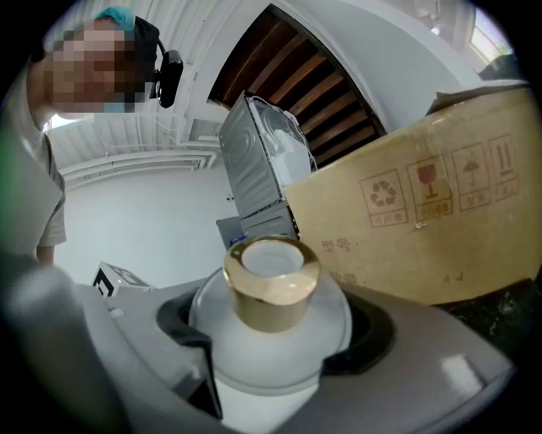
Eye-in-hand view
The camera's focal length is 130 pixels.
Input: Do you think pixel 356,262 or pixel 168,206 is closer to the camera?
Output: pixel 356,262
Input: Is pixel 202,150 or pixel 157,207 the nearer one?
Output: pixel 157,207
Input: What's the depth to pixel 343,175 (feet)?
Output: 0.5
